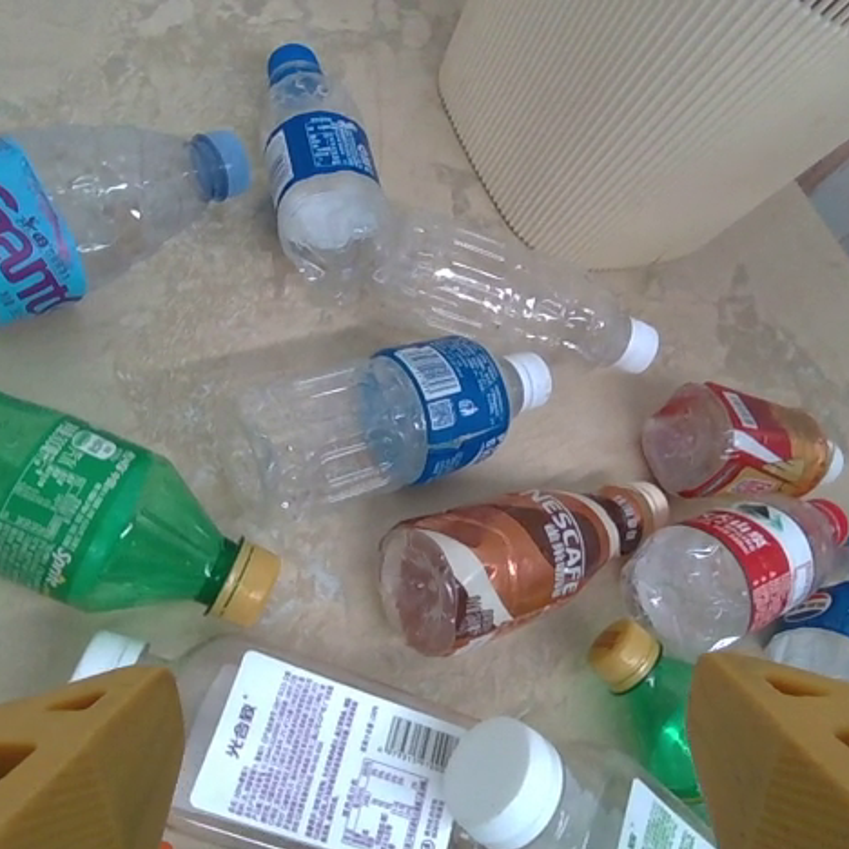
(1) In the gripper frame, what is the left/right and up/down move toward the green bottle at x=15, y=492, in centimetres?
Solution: 13.3 centimetres to the left and 4.5 centimetres down.
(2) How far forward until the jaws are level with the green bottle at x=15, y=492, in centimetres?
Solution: 12.4 centimetres.
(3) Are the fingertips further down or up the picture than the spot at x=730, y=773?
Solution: Up.
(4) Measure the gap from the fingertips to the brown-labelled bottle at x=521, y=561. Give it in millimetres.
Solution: 200 millimetres.
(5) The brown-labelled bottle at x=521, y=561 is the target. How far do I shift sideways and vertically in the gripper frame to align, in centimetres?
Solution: 3.8 centimetres to the right and 10.2 centimetres down.
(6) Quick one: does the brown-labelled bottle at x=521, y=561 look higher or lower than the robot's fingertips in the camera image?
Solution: Higher.
